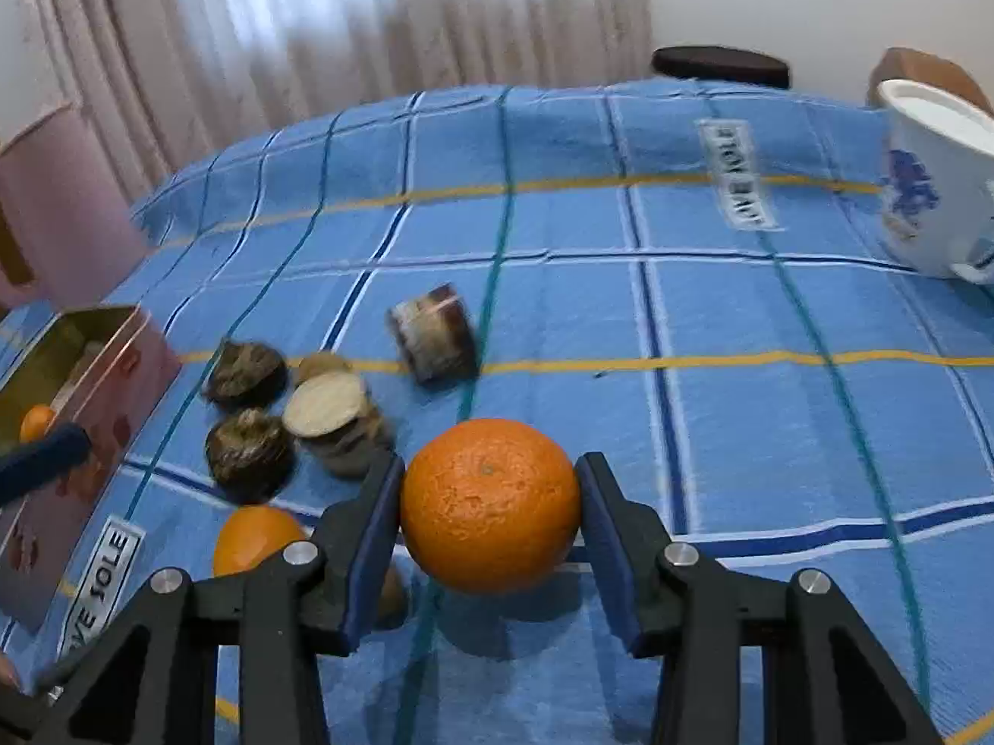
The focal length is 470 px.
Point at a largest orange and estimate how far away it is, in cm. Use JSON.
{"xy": [491, 504], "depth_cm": 9.7}
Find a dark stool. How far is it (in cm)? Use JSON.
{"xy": [681, 62], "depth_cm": 148.8}
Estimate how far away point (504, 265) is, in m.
0.25
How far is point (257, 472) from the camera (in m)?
0.16
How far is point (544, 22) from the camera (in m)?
1.46
